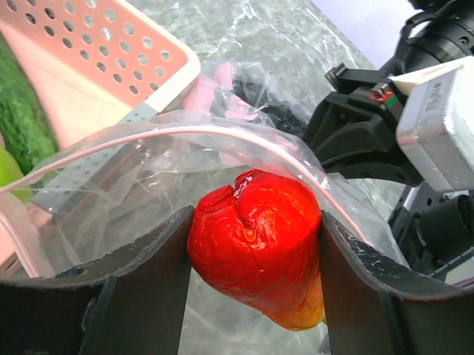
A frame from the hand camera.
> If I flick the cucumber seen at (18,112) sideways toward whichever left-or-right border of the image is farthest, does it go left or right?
Right
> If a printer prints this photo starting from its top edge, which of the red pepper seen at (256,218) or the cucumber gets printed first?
The cucumber
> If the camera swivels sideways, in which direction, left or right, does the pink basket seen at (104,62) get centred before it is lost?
Left
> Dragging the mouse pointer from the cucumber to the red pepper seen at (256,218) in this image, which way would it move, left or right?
Right
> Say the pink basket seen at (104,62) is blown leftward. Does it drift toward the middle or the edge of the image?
The edge
